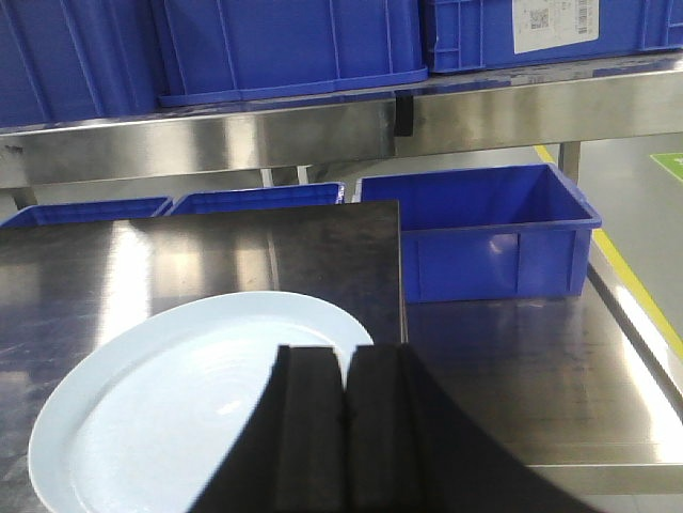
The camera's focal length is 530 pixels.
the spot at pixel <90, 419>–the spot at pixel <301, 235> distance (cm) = 25
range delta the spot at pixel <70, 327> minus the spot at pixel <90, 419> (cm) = 11
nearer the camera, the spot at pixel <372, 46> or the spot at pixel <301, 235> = spot at pixel <301, 235>
